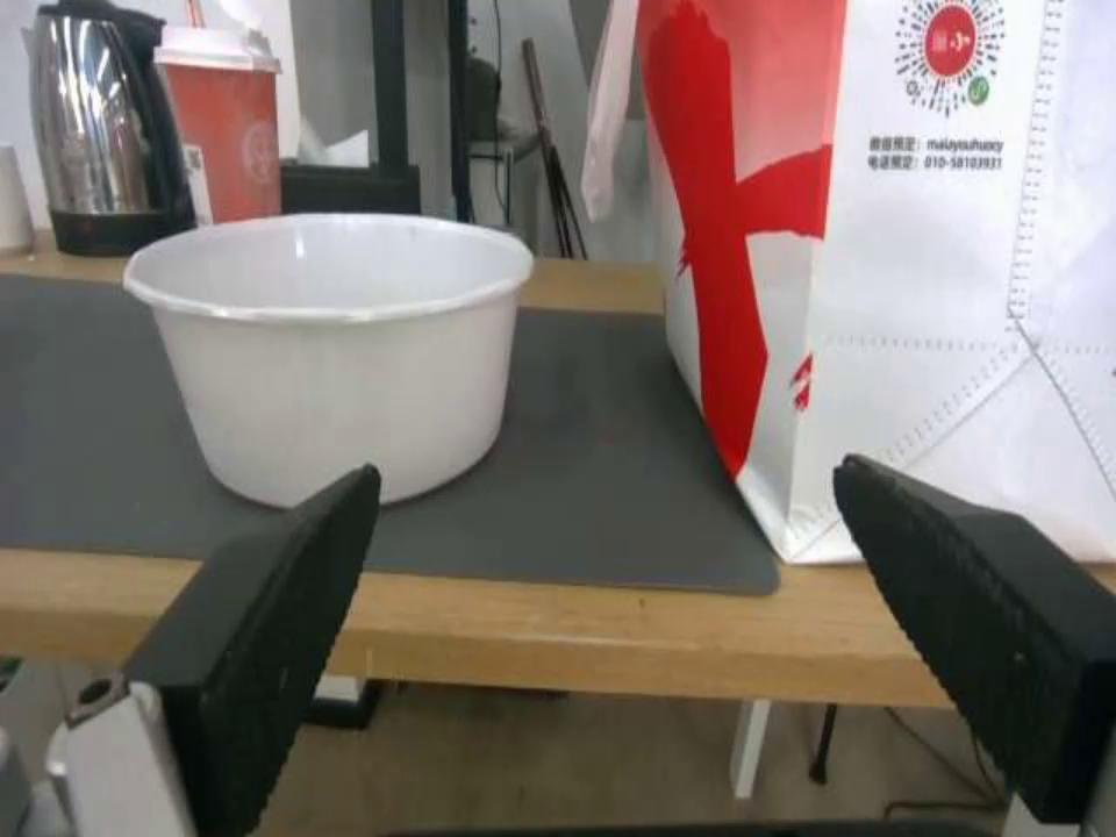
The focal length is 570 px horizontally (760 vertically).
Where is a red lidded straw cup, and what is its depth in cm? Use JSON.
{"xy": [226, 129], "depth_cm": 44.6}
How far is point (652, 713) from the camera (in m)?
1.340
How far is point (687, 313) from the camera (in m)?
0.362
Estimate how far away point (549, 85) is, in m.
3.012
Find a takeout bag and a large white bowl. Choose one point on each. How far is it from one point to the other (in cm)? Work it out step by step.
Takeout bag: pixel (907, 255), depth ≈ 25.8 cm
Large white bowl: pixel (331, 348), depth ≈ 26.7 cm
Difference across the image ≈ 27.0 cm
Depth difference = 26.7 − 25.8 = 0.9 cm
Straight-line distance = √(difference across the image² + depth difference²) = √(27.0² + 0.9²) = 27.0 cm
